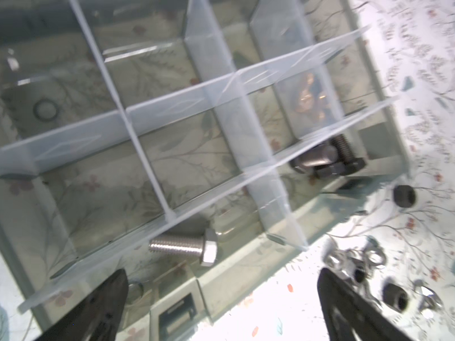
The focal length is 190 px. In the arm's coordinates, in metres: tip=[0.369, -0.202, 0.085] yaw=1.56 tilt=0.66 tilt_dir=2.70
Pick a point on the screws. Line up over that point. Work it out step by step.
Screws: at (185, 246)
Going straight down, the gripper lands at: (202, 251)
Gap right in the image ≈ -0.011 m
Gap up in the image ≈ 0.004 m
Image right, in the arm's axes = (cos(yaw), sin(yaw)) = (cos(1.56), sin(1.56)) = (0.011, 1.000)
Image up, in the arm's axes = (-sin(yaw), cos(yaw)) = (-1.000, 0.011)
Move = gap right * image right + gap up * image up = -0.011 * (0.011, 1.000) + 0.004 * (-1.000, 0.011) = (-0.004, -0.011) m
Target = tip + move = (0.369, -0.202) + (-0.004, -0.011) = (0.365, -0.213) m
Length of the move = sqrt((-0.004)^2 + (-0.011)^2) = 0.012 m
Lined up before the move (within 0.02 m)? 0.012 < 0.02, so yes
